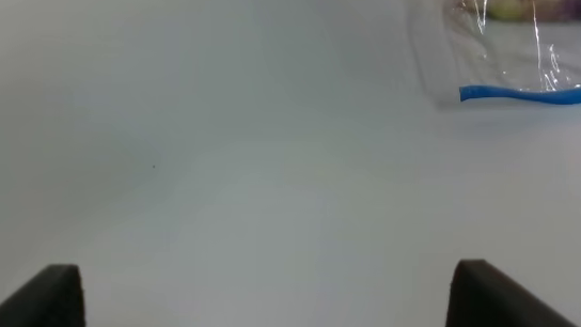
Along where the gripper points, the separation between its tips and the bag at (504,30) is 37.0 cm.
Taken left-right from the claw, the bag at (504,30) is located 18.2 cm to the right.
